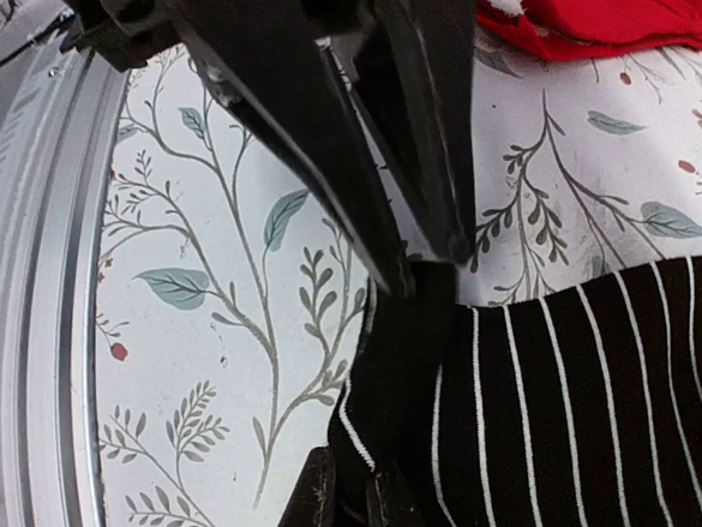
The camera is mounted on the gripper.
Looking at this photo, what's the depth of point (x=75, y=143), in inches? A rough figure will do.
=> Approx. 7 in
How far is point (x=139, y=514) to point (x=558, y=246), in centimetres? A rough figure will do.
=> Approx. 16 cm
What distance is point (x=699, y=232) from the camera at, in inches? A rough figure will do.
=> Approx. 4 in
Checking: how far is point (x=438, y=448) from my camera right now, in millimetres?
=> Approx. 96 mm
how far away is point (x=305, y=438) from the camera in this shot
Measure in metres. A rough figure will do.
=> Approx. 0.11 m
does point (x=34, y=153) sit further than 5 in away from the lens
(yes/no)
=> Yes
